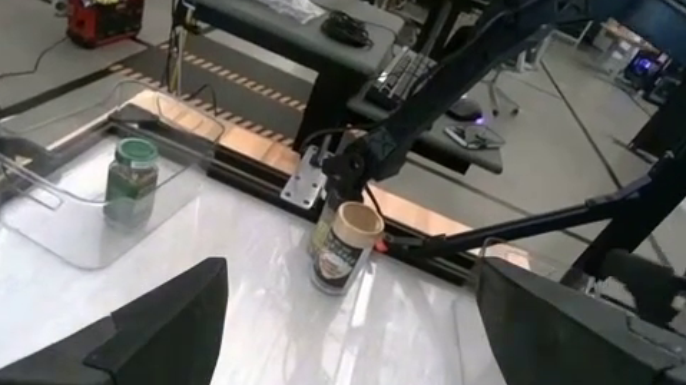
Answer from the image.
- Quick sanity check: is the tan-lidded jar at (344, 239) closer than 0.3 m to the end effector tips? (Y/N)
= N.
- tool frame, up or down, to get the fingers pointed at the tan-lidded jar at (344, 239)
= Down.
